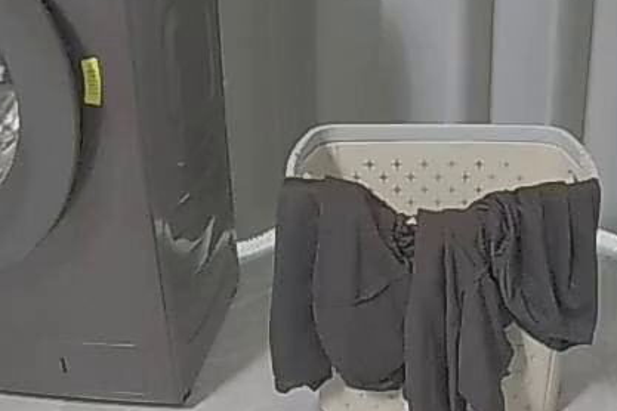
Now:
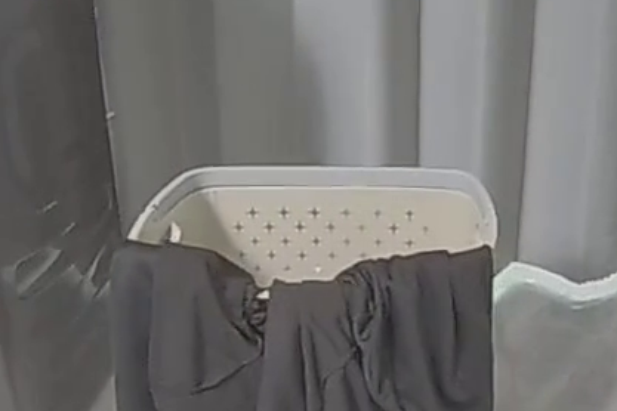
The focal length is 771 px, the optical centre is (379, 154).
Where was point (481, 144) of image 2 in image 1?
[550, 112]
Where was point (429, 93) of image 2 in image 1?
[502, 68]
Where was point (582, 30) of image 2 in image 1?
out of view
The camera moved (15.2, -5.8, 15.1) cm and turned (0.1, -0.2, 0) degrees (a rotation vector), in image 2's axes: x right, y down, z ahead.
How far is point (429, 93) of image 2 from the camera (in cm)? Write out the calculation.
In image 1: (502, 68)
Lens distortion: small
With the camera's turn undone = (502, 68) rotated by (-0.1, 0.2, 0) degrees = (505, 69)
Shift in x = 505 - 429 = 76 px
Pixels from centre = 505 - 379 = 126 px
Depth = (focal length * move right - pixels from centre * move ahead) / shift = (771 * 15.2 - 126 * 15.1) / 76 = (11719.2 - 1902.6) / 76 = 9816.6 / 76 = 129.2 cm
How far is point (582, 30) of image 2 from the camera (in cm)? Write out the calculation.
In image 1: out of view, so can't triangulate
Estimated depth: about 119.8 cm
